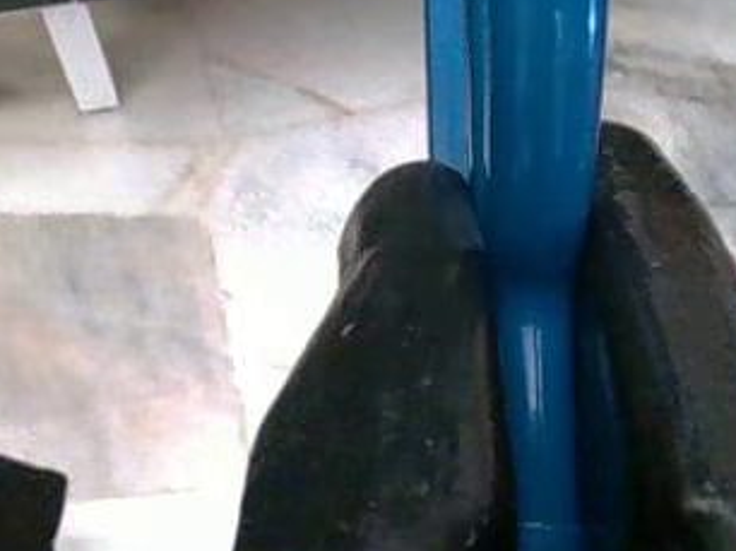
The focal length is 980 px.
(1) In three-dimensional space, how far apart are the surface at (693, 150) and the surface at (22, 164)?
Solution: about 65.3 cm
(2) What's the distance to the surface at (22, 164) from the camera position?
Solution: about 93.2 cm
(3) Has the surface at (693, 150) got more than 50 cm of space between it and the camera?
Solution: yes
